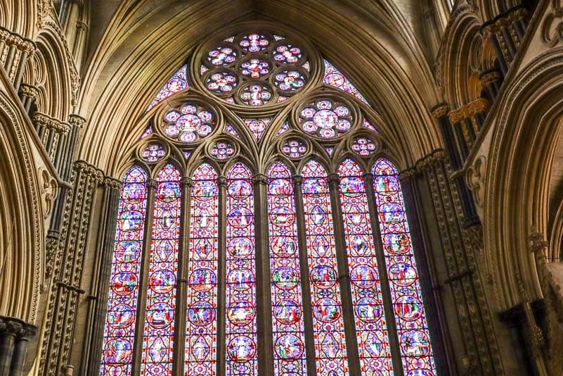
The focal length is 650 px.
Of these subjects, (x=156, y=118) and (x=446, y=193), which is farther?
(x=156, y=118)

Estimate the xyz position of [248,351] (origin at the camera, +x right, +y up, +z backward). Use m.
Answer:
(-0.61, -3.01, -11.82)

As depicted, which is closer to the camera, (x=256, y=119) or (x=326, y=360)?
(x=326, y=360)

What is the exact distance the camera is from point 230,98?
52.9ft

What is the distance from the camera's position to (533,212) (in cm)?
1083

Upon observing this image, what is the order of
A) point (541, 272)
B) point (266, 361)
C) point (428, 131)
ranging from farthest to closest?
point (428, 131) → point (266, 361) → point (541, 272)

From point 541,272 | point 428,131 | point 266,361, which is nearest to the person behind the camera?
point 541,272

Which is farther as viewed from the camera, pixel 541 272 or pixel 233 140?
pixel 233 140

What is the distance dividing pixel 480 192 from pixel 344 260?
2.94 metres

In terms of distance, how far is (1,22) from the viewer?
1098cm

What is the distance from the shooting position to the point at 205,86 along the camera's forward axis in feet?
53.3

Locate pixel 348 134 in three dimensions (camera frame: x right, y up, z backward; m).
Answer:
(1.54, 1.23, -15.33)

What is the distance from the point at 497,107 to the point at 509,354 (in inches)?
159

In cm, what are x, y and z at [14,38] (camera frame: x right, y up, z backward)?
(-454, 254, -1090)

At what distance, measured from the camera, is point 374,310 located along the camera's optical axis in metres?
12.5

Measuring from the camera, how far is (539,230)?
10.8 meters

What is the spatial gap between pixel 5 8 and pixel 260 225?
630cm

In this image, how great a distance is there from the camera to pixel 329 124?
1566 cm

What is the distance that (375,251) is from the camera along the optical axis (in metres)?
13.3

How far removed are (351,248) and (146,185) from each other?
4.71 m

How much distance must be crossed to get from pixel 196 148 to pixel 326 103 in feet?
11.5

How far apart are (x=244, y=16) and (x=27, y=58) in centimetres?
754

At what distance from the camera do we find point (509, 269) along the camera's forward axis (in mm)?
10920
